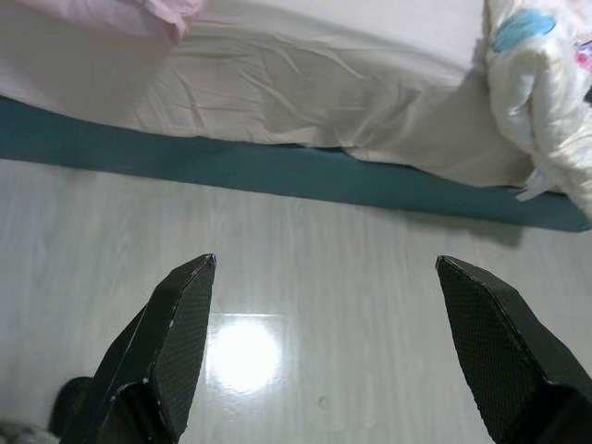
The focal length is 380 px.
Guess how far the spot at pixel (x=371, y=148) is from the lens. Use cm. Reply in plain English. Measured from the camera, the spot at pixel (x=371, y=148) is 72.3 centimeters away.
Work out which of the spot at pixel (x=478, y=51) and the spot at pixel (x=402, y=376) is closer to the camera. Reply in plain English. Weighing the spot at pixel (x=478, y=51) against the spot at pixel (x=402, y=376) for camera distance, the nearer is the spot at pixel (x=478, y=51).
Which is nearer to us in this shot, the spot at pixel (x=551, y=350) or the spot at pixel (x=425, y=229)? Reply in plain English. From the camera's viewpoint, the closer of the spot at pixel (x=551, y=350) and the spot at pixel (x=425, y=229) is the spot at pixel (x=551, y=350).
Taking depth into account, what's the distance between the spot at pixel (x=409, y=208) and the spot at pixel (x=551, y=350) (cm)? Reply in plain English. The actual distance between the spot at pixel (x=409, y=208) and the spot at pixel (x=551, y=350) is close to 96.8 centimeters.
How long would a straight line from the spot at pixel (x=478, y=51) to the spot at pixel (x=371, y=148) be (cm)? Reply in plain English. The vector from the spot at pixel (x=478, y=51) to the spot at pixel (x=371, y=148) has a length of 23.9 centimeters.
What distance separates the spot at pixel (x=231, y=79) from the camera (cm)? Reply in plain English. The spot at pixel (x=231, y=79) lies at roughly 53.5 centimeters from the camera.
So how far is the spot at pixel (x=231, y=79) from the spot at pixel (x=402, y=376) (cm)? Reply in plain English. The 3D distance between the spot at pixel (x=231, y=79) and the spot at pixel (x=402, y=376) comes to 74.5 centimeters.
